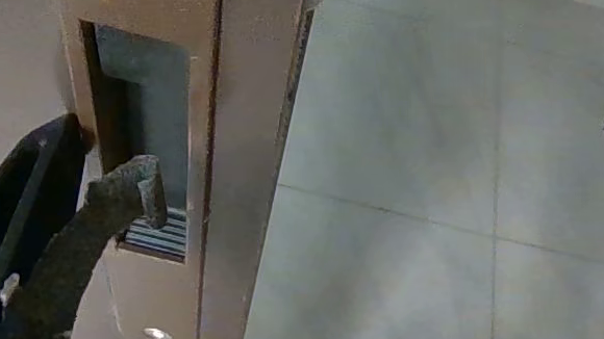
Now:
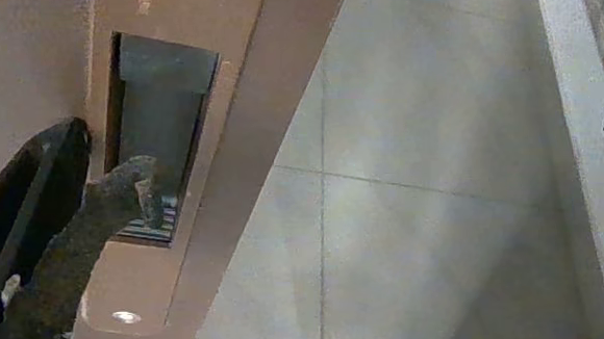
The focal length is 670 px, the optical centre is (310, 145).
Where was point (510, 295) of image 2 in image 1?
out of view
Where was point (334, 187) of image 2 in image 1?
[507, 252]
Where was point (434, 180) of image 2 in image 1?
out of view
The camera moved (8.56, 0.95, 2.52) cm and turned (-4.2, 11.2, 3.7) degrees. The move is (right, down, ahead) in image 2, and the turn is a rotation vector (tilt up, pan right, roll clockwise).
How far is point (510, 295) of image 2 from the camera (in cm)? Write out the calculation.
In image 1: out of view, so can't triangulate
Depth by eye ≈ 133.7 cm
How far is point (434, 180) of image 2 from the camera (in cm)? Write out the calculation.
In image 1: out of view, so can't triangulate
Depth by eye ≈ 140.3 cm
